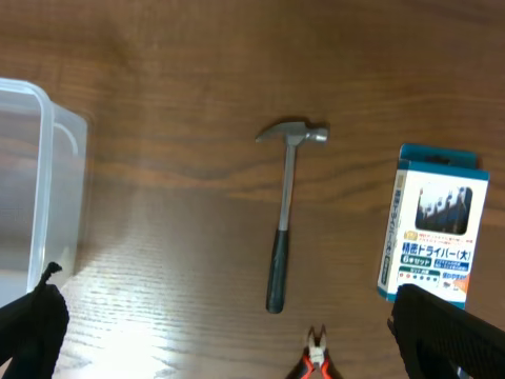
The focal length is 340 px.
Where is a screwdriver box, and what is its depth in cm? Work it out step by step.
Pixel: (441, 185)
Edges: (389, 219), (477, 234)
Span in pixels = √((477 − 389)² + (234 − 219)²) = 89 px
Actual span ≈ 7.9 cm
Distance = focal length × actual span / span in pixels = 340 × 7.9 / 89 = 30.2 cm
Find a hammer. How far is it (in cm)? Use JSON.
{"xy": [298, 133], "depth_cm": 31.4}
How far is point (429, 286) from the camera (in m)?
0.315
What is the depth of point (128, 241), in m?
0.333
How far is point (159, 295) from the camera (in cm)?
33.7
